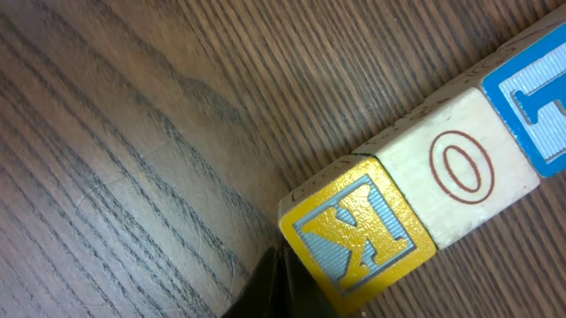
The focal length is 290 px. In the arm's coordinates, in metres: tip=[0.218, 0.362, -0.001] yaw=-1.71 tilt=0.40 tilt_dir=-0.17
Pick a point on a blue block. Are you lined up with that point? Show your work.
Blue block: at (541, 88)
Spot straight below the gripper: (279, 254)
Gap right in the picture ~ 0.069 m
Gap up in the picture ~ 0.054 m
Picture right, in the arm's axes = (cos(yaw), sin(yaw)) = (cos(-1.71), sin(-1.71)) = (-0.139, -0.990)
Picture up, in the arm's axes = (-sin(yaw), cos(yaw)) = (0.990, -0.139)
Move = gap right * picture right + gap up * picture up = 0.069 * (-0.139, -0.990) + 0.054 * (0.990, -0.139) = (0.044, -0.076) m
Target = tip + move = (0.218, 0.362) + (0.044, -0.076) = (0.262, 0.286) m
Length of the move = sqrt(0.044**2 + (-0.076)**2) = 0.088 m
Lined up (within 0.02 m)? 0.088 >= 0.02, so no
